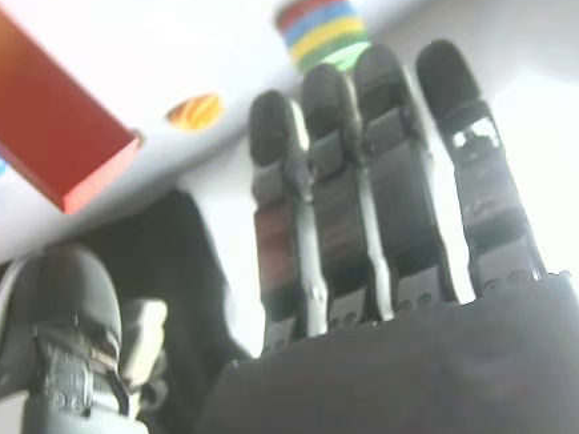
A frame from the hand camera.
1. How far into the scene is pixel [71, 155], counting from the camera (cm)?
approximately 12.8 cm
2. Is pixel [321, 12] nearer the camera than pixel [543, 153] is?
yes
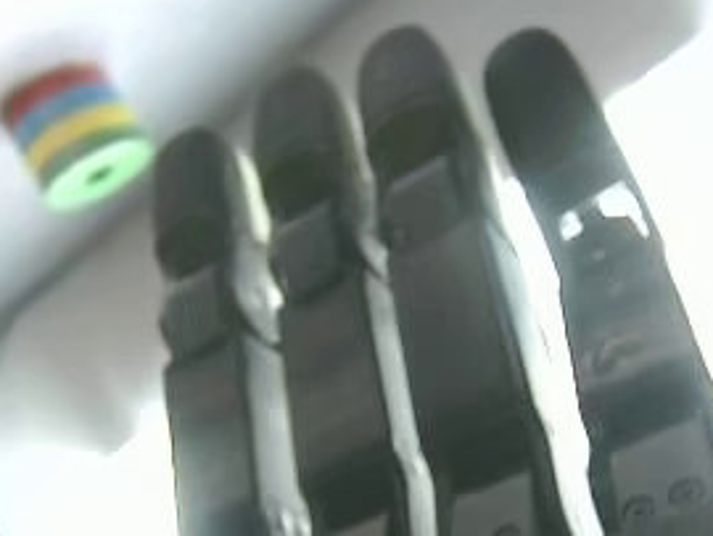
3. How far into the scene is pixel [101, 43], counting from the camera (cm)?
approximately 32.4 cm
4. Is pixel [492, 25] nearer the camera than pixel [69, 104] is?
no
